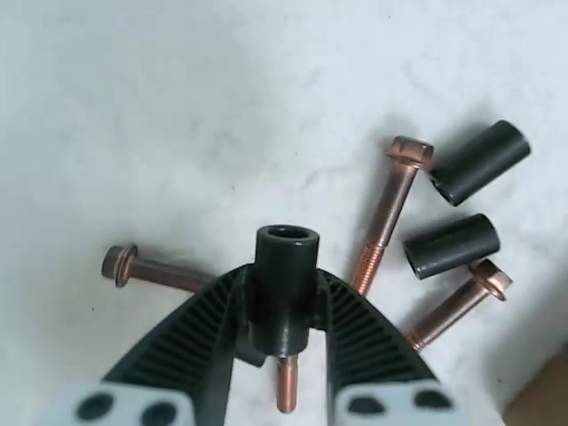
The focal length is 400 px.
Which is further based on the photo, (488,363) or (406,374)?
(488,363)

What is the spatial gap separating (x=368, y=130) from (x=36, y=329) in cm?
18.2

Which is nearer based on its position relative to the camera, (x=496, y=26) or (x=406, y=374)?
(x=406, y=374)

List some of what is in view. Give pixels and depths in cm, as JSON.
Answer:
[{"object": "black sleeve", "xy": [287, 243], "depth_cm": 11.5}, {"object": "copper shank", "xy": [285, 390], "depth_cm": 18.9}]

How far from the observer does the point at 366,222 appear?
17.9 centimetres

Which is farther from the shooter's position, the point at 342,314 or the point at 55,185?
the point at 55,185

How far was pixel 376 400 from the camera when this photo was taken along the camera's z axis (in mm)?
75

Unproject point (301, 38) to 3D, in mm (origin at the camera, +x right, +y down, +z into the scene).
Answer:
(4, -70, 160)

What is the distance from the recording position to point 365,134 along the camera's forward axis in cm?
17.0

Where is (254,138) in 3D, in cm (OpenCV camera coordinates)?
(-1.6, -3.2, 17.0)

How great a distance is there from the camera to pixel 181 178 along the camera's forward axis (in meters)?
0.175

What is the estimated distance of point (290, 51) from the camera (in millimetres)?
161

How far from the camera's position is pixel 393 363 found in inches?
3.44

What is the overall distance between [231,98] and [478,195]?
11.4cm

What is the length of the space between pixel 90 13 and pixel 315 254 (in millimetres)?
131

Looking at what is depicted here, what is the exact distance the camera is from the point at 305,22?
0.520 feet

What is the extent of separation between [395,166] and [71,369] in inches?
7.22

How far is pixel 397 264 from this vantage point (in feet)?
0.602
